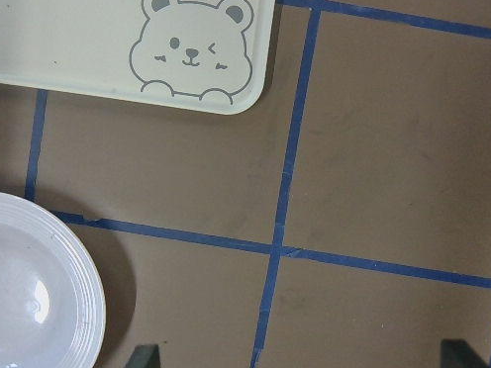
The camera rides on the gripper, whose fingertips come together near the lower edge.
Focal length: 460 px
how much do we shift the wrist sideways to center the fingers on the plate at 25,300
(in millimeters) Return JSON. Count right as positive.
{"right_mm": -245}

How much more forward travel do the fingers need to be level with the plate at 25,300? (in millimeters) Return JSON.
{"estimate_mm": 280}

